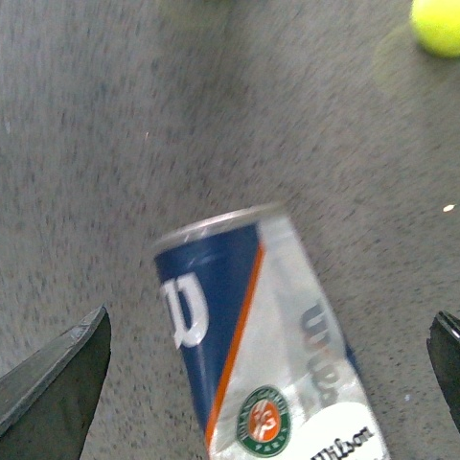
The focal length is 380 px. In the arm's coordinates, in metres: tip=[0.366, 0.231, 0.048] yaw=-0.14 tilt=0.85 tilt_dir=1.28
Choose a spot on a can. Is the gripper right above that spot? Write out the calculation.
Can: pixel (278, 393)
Where the gripper would land: (223, 334)
Gap right in the picture ~ 0.025 m
Gap up in the picture ~ -0.025 m
Picture right, in the arm's axes = (cos(yaw), sin(yaw)) = (cos(-0.14), sin(-0.14)) = (0.990, -0.140)
Picture up, in the arm's axes = (-sin(yaw), cos(yaw)) = (0.140, 0.990)
Move = gap right * picture right + gap up * picture up = 0.025 * (0.990, -0.140) + (-0.025) * (0.140, 0.990) = (0.021, -0.028) m
New position = tip + move = (0.366, 0.231) + (0.021, -0.028) = (0.387, 0.203) m
Distance to move = sqrt(0.021**2 + (-0.028)**2) = 0.035 m
Lined up (within 0.02 m)? 0.035 >= 0.02, so no
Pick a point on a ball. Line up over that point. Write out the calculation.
Ball: pixel (450, 28)
Where the gripper would land: (223, 334)
Gap right in the picture ~ 0.154 m
Gap up in the picture ~ 0.207 m
Picture right, in the arm's axes = (cos(yaw), sin(yaw)) = (cos(-0.14), sin(-0.14)) = (0.990, -0.140)
Picture up, in the arm's axes = (-sin(yaw), cos(yaw)) = (0.140, 0.990)
Move = gap right * picture right + gap up * picture up = 0.154 * (0.990, -0.140) + 0.207 * (0.140, 0.990) = (0.181, 0.183) m
New position = tip + move = (0.366, 0.231) + (0.181, 0.183) = (0.547, 0.414) m
Distance to move = sqrt(0.181**2 + 0.183**2) = 0.257 m
Lined up before the move (within 0.02 m)? 0.257 >= 0.02, so no
